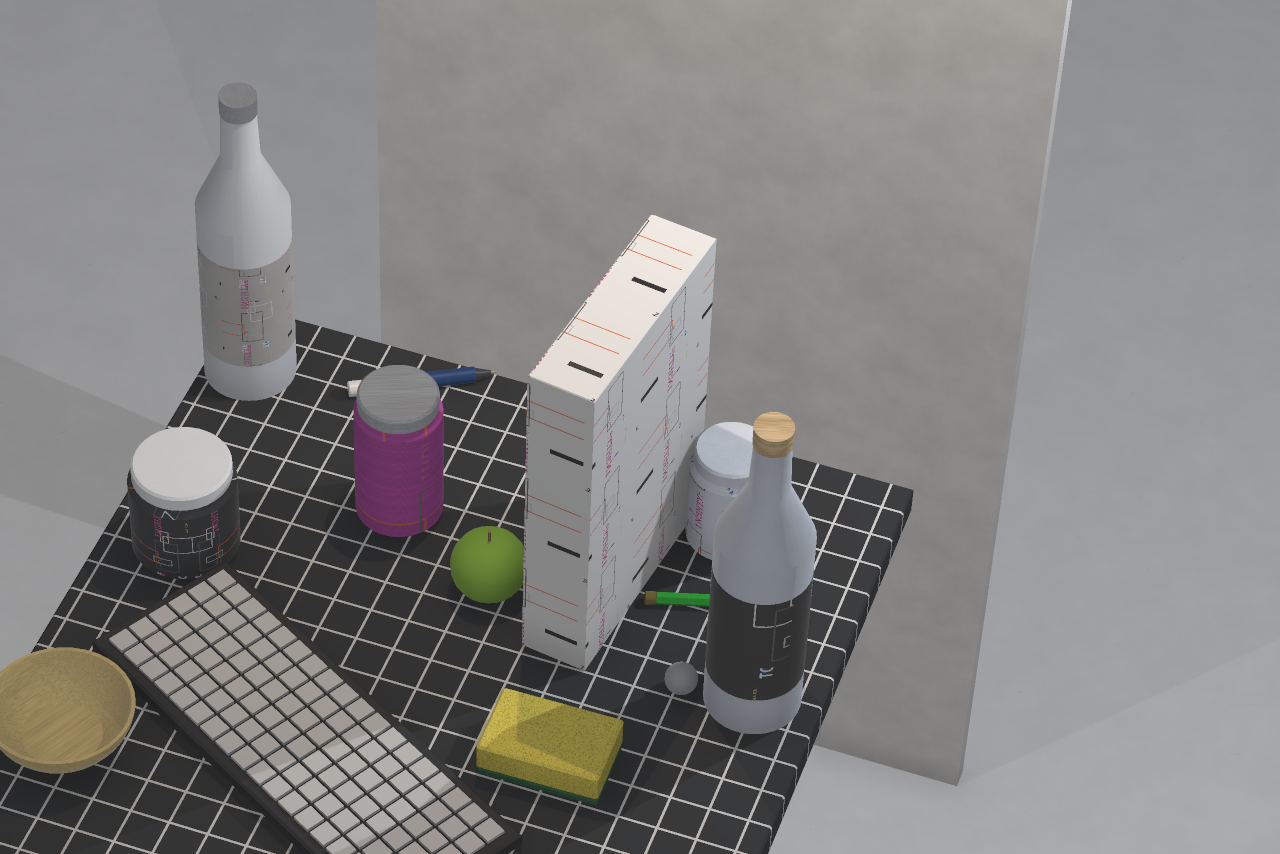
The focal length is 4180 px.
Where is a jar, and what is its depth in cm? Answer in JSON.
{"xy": [183, 503], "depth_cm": 322.3}
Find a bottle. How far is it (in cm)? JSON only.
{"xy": [760, 592], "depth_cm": 308.1}
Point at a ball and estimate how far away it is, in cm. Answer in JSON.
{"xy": [681, 678], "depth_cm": 320.6}
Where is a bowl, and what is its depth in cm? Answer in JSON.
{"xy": [63, 709], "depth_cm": 318.8}
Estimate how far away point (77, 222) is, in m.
4.671
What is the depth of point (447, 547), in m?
3.321
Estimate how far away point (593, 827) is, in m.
3.132
